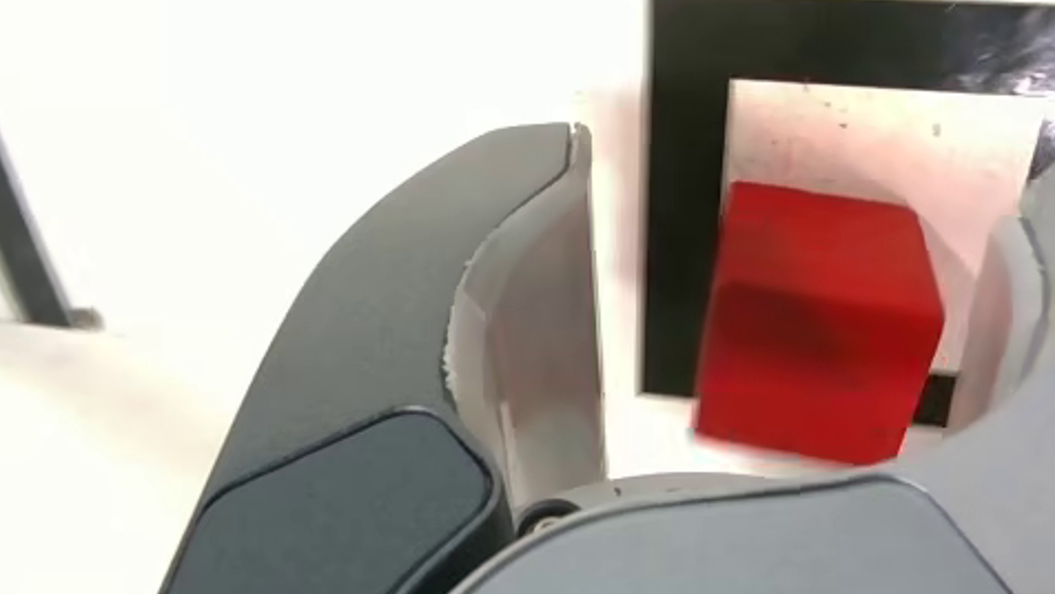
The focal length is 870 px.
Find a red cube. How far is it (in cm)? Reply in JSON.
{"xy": [821, 338], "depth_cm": 16.0}
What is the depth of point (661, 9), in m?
0.17
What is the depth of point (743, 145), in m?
0.18
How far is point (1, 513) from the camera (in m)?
0.32
